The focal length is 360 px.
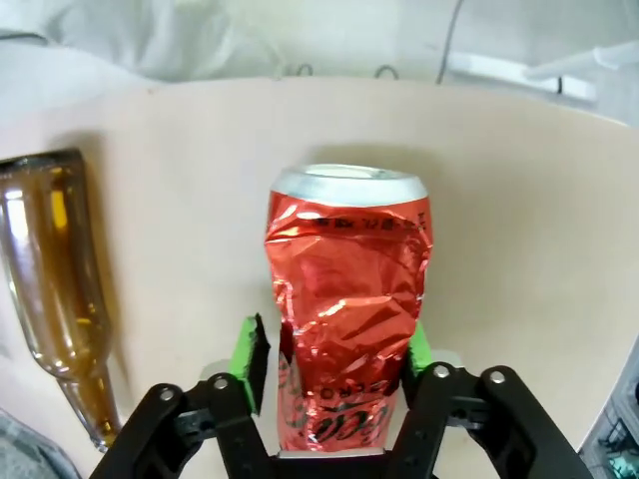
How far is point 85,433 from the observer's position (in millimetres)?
248

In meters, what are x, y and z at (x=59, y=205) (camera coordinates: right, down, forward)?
(-0.118, -0.019, 0.136)

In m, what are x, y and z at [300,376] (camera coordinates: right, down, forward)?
(-0.007, 0.044, 0.118)

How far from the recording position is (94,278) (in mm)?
167

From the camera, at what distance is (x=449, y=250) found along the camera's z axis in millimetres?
153

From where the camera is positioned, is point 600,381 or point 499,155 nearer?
point 499,155

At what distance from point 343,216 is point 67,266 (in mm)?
134

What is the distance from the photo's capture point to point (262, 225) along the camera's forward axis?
0.528ft

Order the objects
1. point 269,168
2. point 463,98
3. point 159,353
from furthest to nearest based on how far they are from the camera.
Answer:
point 159,353 > point 269,168 > point 463,98

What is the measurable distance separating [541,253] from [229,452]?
150 millimetres

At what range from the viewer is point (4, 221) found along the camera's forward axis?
4.74 inches

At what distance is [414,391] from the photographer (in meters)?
0.108

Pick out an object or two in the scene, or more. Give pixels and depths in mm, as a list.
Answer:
- crushed red can (343,300): 109 mm

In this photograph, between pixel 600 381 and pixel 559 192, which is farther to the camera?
pixel 600 381

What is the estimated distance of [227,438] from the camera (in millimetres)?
80

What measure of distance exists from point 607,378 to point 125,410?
0.325 metres

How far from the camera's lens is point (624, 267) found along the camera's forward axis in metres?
0.141

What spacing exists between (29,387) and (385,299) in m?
0.343
